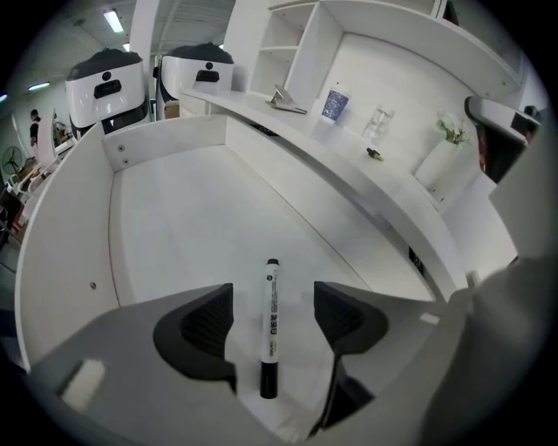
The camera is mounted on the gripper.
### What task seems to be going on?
Picking up a marker

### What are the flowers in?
A white vase

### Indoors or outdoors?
Indoors

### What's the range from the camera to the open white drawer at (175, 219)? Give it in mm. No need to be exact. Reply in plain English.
Along the camera's viewing axis, the open white drawer at (175, 219) is 162 millimetres out.

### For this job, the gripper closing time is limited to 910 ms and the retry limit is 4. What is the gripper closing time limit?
910 ms

